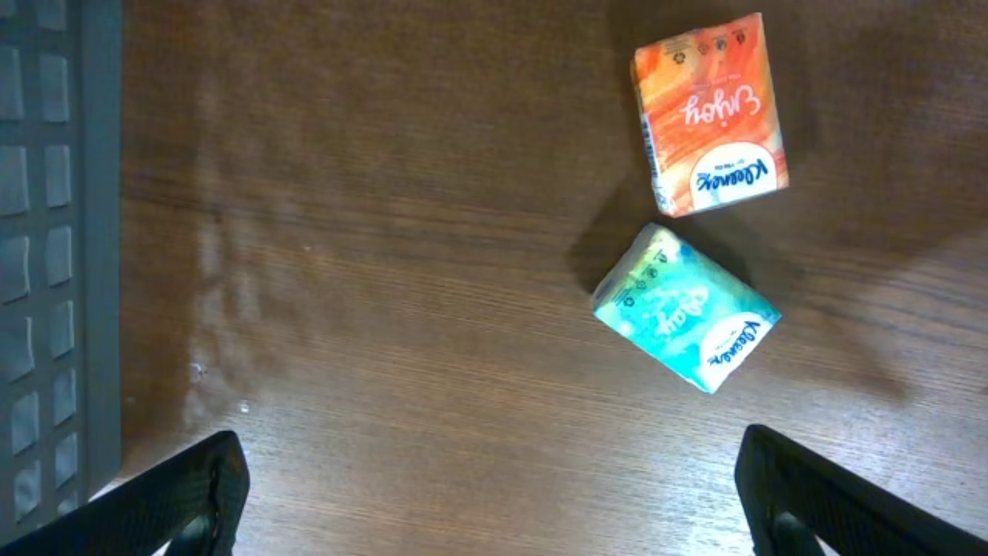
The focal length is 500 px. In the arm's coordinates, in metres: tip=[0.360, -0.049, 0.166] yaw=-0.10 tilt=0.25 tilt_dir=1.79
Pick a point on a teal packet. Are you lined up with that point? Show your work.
Teal packet: at (670, 300)
Going straight down, the gripper lands at: (520, 270)
Gap right in the image: about 0.072 m
Gap up in the image: about -0.006 m
Image right, in the arm's axes = (cos(yaw), sin(yaw)) = (cos(-0.10), sin(-0.10)) = (0.995, -0.100)
Image up, in the arm's axes = (-sin(yaw), cos(yaw)) = (0.100, 0.995)
Move = gap right * image right + gap up * image up = 0.072 * (0.995, -0.100) + (-0.006) * (0.100, 0.995) = (0.071, -0.013) m
Target = tip + move = (0.360, -0.049) + (0.071, -0.013) = (0.431, -0.062) m
Distance to move = sqrt(0.071^2 + (-0.013)^2) = 0.072 m
Lined up (within 0.02 m)? 0.072 >= 0.02, so no
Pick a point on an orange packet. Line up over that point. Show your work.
Orange packet: at (701, 76)
Going straight down, the gripper lands at: (520, 270)
Gap right in the image: about 0.075 m
Gap up in the image: about 0.093 m
Image right, in the arm's axes = (cos(yaw), sin(yaw)) = (cos(-0.10), sin(-0.10)) = (0.995, -0.100)
Image up, in the arm's axes = (-sin(yaw), cos(yaw)) = (0.100, 0.995)
Move = gap right * image right + gap up * image up = 0.075 * (0.995, -0.100) + 0.093 * (0.100, 0.995) = (0.084, 0.085) m
Target = tip + move = (0.360, -0.049) + (0.084, 0.085) = (0.444, 0.036) m
Distance to move = sqrt(0.084^2 + 0.085^2) = 0.120 m
Lined up to begin with (within 0.02 m)? 0.120 >= 0.02, so no
